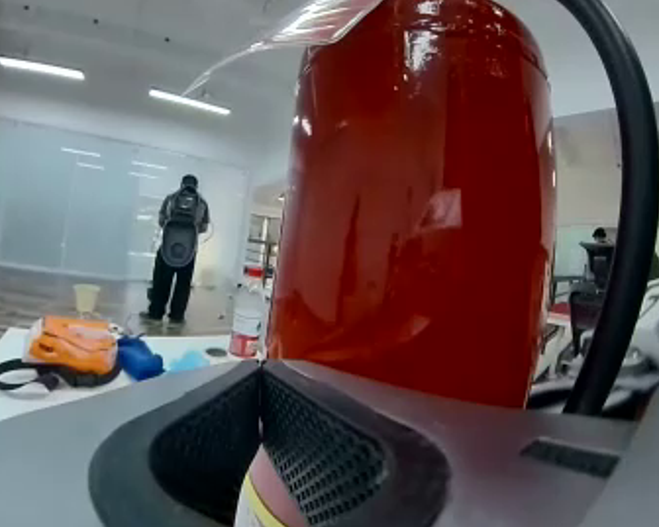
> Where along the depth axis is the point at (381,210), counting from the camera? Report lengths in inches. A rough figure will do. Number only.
4
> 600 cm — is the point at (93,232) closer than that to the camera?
Yes
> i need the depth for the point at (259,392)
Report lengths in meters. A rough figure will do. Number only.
0.10
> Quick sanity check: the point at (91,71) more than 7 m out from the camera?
No
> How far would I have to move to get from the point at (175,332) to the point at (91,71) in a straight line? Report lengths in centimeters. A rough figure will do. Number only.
429
